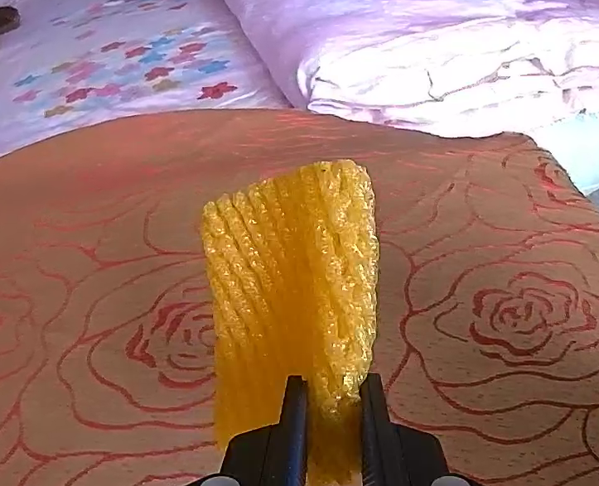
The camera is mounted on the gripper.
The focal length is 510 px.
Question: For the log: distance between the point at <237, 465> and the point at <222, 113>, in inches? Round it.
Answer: 15

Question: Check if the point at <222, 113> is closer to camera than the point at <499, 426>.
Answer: no

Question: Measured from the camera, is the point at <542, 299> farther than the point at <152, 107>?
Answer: no

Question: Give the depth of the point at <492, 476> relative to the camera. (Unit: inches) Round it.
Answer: 6

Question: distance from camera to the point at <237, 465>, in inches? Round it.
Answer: 3

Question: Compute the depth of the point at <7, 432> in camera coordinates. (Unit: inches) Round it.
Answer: 7

